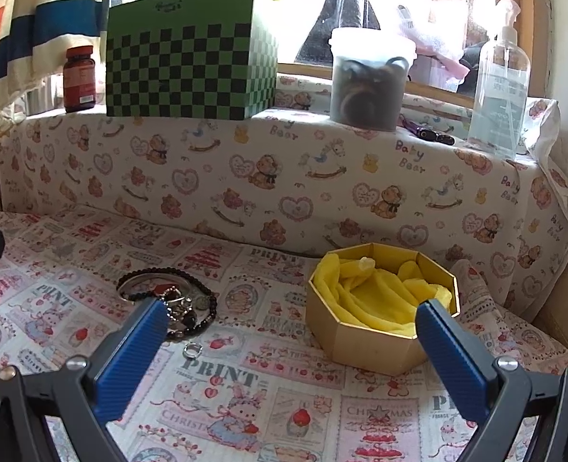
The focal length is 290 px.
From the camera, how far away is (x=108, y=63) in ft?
0.79

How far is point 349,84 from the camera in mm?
265

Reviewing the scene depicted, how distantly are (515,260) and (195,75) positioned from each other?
0.40m

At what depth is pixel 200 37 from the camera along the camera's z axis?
0.711ft

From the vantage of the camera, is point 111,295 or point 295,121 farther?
point 295,121

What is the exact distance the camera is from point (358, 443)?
136mm

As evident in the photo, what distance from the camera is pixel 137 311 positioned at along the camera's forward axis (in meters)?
0.09

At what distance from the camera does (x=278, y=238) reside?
1.097 ft

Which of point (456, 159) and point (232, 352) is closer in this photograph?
point (232, 352)

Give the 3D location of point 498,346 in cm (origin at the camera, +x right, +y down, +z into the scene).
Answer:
(18.2, 10.2, 18.7)

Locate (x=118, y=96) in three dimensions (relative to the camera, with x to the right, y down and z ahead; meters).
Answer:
(-0.184, -0.144, 0.259)

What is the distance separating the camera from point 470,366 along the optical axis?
6.4 centimetres

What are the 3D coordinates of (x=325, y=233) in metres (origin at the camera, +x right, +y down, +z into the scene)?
(0.045, 0.003, 0.320)

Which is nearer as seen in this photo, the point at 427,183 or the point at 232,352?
the point at 232,352

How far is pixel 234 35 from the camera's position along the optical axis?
0.700 feet

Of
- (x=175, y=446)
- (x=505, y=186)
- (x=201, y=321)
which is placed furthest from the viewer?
(x=505, y=186)

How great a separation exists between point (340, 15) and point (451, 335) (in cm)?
68.1

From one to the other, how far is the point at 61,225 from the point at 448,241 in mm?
496

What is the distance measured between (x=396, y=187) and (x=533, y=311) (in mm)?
275

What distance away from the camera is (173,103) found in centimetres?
25.5

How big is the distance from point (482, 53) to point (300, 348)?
380 millimetres

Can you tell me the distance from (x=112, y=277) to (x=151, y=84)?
0.641ft

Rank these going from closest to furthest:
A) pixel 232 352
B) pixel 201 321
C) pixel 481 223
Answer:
pixel 232 352 → pixel 201 321 → pixel 481 223
